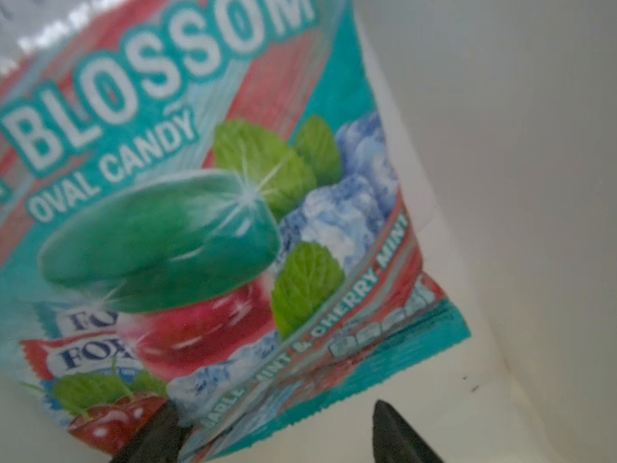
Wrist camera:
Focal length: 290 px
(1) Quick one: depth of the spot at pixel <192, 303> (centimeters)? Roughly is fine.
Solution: Roughly 7 centimeters.
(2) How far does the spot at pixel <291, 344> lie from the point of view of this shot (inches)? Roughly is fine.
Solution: It's about 3 inches away.
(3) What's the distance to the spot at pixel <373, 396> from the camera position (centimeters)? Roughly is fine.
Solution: Close to 13 centimeters.
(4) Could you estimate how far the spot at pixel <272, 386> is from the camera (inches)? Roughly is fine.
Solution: The depth is 4 inches.
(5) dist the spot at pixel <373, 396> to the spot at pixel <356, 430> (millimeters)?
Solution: My estimate is 19 millimeters.
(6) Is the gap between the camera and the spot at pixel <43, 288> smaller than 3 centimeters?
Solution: no
